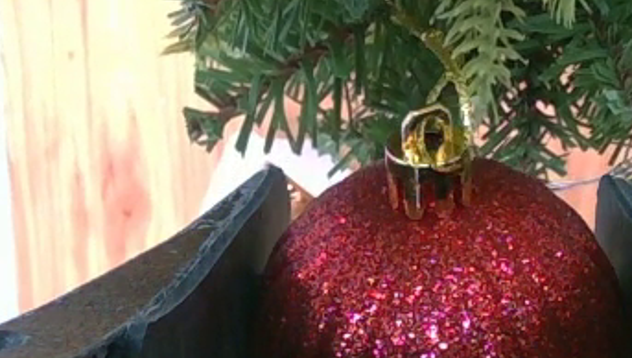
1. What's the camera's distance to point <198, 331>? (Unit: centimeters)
9.3 cm
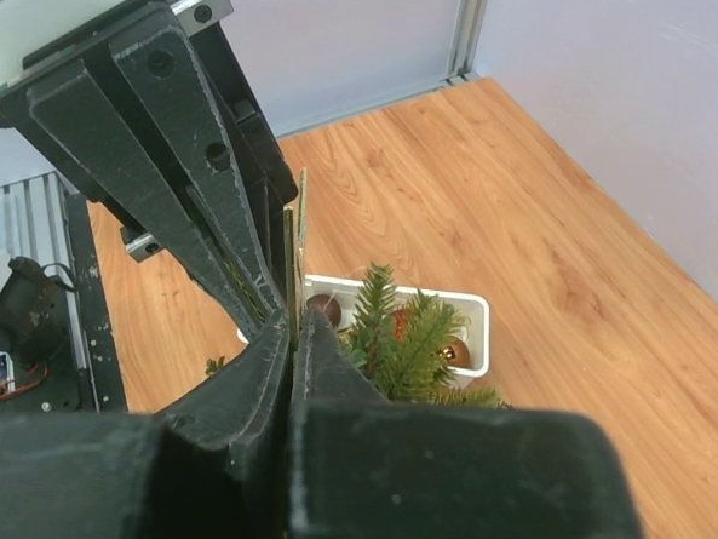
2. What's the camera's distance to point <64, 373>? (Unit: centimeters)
58.5 cm
